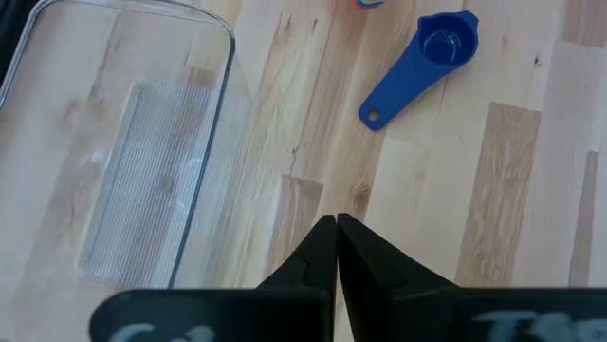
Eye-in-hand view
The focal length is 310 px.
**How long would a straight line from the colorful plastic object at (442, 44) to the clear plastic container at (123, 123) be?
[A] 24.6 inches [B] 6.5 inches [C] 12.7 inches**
C

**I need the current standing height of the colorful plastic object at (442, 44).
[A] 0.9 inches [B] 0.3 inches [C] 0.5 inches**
A

